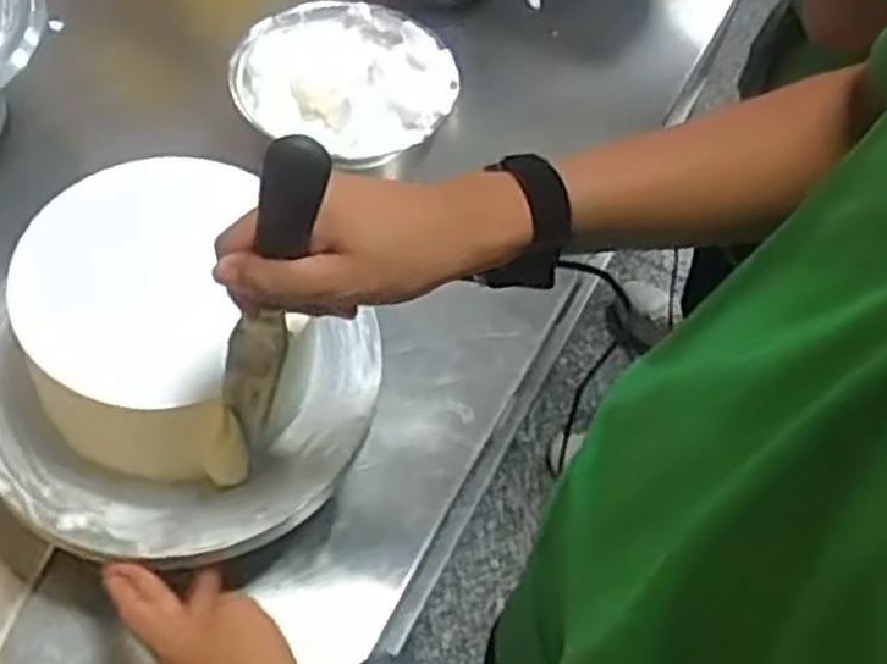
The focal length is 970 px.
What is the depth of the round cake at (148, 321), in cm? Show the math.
Opposite edges: (148, 158), (150, 480)
Real size ≈ 21.5 cm
Size in pixels = sqrt((150 - 148)^2 + (480 - 158)^2) = 322 px
Distance from the camera = focal length * real size / size in pixels = 970 * 21.5 / 322 = 64.8 cm
